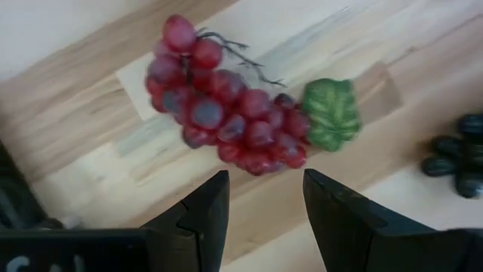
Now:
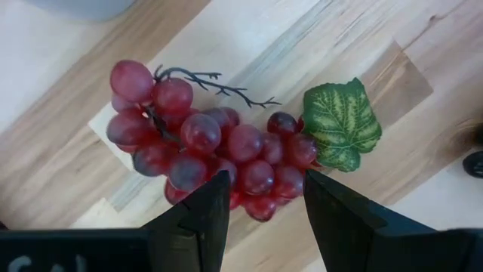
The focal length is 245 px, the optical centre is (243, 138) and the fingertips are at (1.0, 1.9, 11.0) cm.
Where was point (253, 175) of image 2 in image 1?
[257, 131]
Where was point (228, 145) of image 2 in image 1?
[242, 103]
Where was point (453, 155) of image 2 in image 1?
[412, 158]
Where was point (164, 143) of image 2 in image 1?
[192, 89]
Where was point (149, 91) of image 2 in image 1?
[190, 44]
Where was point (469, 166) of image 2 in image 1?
[423, 167]
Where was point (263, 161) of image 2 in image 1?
[267, 123]
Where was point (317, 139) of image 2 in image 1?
[310, 118]
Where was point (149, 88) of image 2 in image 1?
[191, 42]
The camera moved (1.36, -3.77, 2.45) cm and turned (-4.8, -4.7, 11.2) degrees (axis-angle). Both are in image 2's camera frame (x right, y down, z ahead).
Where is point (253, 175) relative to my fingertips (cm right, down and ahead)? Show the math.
In image 1: (257, 131)
Lens distortion: small
Without the rotation = (257, 131) rotated by (4.8, 4.7, -11.2) degrees = (274, 106)
Disparity in y = 106 − 175 = -69 px
Pixels from centre = 106 − 138 = -32 px
Depth = (focal length × move down − pixels from centre × move ahead) / disparity = (245 × (-3.77) − (-32) × 2.45) / (-69) = (-923.65 − (-78.4)) / (-69) = -845.25 / (-69) = 12.2 cm
Right of the camera = (x − centre x) × depth / focal length = (253 − 243) × 12.2 / 245 = 0.5 cm
Down from the camera = (y − centre y) × depth / focal length = (175 − 138) × 12.2 / 245 = 1.8 cm
Offset = (right, down, depth) − fingertips = (0.5, 1.8, 12.2) − (1.0, 1.9, 11.0) = (-0.5, -0.1, 1.2) cm
Between the fingers? maybe
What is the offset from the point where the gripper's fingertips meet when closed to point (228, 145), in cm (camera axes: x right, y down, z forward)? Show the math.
In image 1: (242, 103)
Lens distortion: small
Without the rotation = (242, 103) rotated by (4.8, 4.7, -11.2) degrees = (253, 81)
Disparity in y = 81 − 145 = -64 px
Pixels from centre = 81 − 138 = -57 px
Depth = (focal length × move down − pixels from centre × move ahead) / disparity = (245 × (-3.77) − (-57) × 2.45) / (-64) = (-923.65 − (-139.65)) / (-64) = -784 / (-64) = 12.2 cm
Right of the camera = (x − centre x) × depth / focal length = (228 − 243) × 12.2 / 245 = -0.7 cm
Down from the camera = (y − centre y) × depth / focal length = (145 − 138) × 12.2 / 245 = 0.3 cm
Offset = (right, down, depth) − fingertips = (-0.7, 0.3, 12.2) − (1.0, 1.9, 11.0) = (-1.7, -1.6, 1.2) cm
Between the fingers? no
